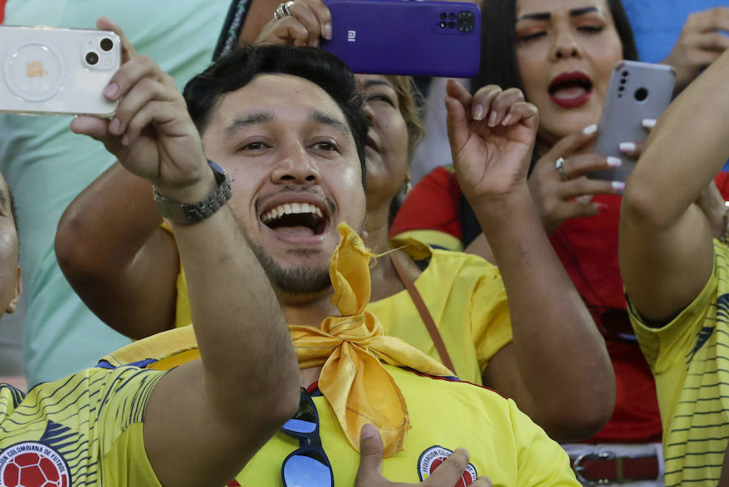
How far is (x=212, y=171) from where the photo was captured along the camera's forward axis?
4.33 m

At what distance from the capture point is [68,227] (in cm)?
639

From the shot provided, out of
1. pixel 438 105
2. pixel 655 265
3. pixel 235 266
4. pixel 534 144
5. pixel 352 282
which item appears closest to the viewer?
pixel 235 266

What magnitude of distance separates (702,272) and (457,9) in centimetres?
82

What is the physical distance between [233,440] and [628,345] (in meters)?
3.26

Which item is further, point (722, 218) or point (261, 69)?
point (722, 218)

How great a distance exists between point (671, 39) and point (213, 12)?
258 cm

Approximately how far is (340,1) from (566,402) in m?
1.01

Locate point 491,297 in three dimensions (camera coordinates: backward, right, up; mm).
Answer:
(-6732, 296, -124)

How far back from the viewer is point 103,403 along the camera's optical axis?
510cm

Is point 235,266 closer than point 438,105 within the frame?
Yes

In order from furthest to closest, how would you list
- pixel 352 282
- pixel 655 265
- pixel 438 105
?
1. pixel 438 105
2. pixel 655 265
3. pixel 352 282

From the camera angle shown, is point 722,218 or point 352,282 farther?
point 722,218

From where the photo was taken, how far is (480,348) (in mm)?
6684

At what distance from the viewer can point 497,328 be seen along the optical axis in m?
6.70

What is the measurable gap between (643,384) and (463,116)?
1151mm

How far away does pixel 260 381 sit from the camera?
440 centimetres

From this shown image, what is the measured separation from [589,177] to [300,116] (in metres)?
1.63

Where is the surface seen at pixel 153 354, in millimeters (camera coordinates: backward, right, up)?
(-5571, -406, -213)

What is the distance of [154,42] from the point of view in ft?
23.3

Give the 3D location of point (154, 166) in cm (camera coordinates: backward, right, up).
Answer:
(-418, -30, 11)

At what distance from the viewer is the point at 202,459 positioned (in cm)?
457

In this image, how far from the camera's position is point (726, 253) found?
701 cm
